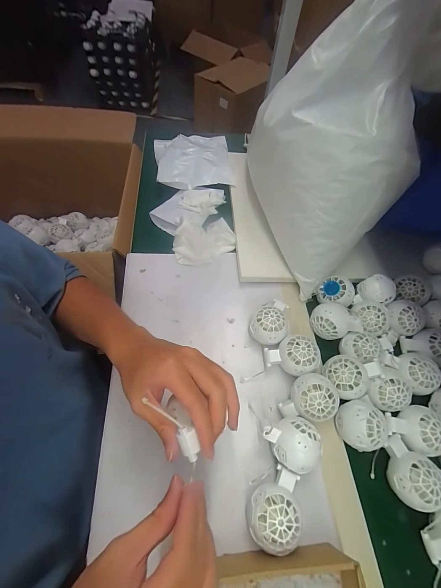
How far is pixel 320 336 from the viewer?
44.6 centimetres

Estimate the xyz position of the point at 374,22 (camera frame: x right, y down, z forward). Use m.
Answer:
(0.178, -0.314, 0.302)

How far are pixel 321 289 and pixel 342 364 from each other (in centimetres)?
14.7

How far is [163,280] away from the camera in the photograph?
50.1cm

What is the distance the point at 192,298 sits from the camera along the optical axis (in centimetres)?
48.9

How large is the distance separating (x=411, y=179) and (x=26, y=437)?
59.8 cm

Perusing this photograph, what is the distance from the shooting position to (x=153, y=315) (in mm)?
460

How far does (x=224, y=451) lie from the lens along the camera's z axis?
1.170 ft

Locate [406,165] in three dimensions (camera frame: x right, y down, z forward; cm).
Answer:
(25.7, -17.8, 36.2)

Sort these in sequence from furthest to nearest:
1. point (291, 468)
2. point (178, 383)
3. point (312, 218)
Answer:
point (312, 218) → point (291, 468) → point (178, 383)

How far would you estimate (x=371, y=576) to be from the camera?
1.112 feet

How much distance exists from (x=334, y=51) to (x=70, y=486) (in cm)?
63.4

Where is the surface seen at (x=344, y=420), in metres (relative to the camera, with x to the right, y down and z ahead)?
(0.172, 0.175, 0.362)

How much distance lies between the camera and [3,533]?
234 millimetres

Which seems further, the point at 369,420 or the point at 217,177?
the point at 217,177

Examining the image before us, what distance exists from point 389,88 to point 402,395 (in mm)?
413

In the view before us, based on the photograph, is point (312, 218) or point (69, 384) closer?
point (69, 384)

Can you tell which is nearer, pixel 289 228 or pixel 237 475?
pixel 237 475

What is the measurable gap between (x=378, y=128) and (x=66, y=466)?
1.876ft

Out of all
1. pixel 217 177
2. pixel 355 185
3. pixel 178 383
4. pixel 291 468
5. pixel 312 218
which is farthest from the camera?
pixel 217 177

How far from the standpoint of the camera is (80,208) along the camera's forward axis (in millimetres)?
774

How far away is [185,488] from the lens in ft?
0.686

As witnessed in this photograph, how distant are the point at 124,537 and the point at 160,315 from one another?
30.7 centimetres
